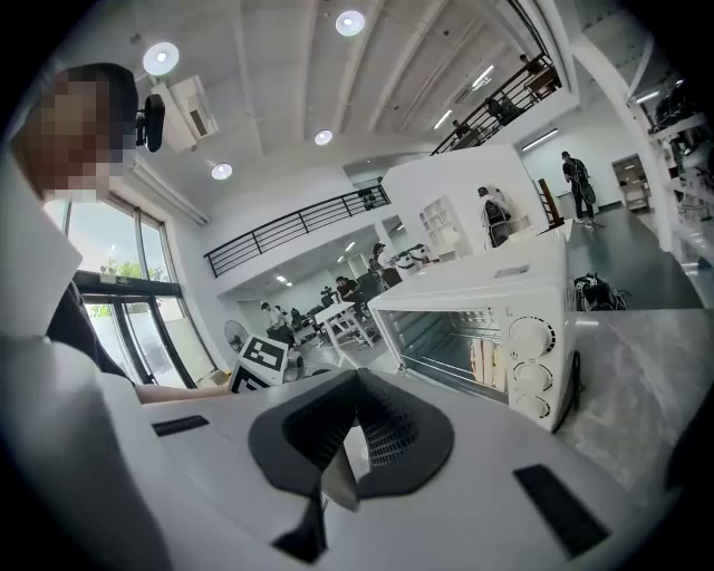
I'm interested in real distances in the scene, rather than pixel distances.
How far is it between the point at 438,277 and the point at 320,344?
413.6cm

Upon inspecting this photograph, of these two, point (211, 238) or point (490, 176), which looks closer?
point (490, 176)

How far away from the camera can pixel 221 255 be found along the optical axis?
4.00m

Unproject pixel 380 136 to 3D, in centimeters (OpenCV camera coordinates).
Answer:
(89.9, -604.6, 543.9)

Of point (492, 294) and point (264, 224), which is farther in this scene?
point (264, 224)

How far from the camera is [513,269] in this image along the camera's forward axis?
0.18m

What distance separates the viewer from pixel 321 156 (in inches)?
189.50

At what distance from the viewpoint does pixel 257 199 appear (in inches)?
167.61

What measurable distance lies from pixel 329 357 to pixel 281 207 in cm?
432.9

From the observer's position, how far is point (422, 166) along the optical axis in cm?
366.6

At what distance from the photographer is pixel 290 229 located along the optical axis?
15.086ft

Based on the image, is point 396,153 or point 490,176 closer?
point 490,176

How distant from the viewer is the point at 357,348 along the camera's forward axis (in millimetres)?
2713

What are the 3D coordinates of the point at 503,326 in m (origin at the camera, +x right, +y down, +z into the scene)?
(0.171, 0.047, 0.160)

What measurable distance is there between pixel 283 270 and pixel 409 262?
12.633 ft

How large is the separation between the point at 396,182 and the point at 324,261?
372.0 centimetres

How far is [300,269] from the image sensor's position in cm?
579.2

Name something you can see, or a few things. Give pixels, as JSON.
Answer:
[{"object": "oven", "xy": [491, 323]}]
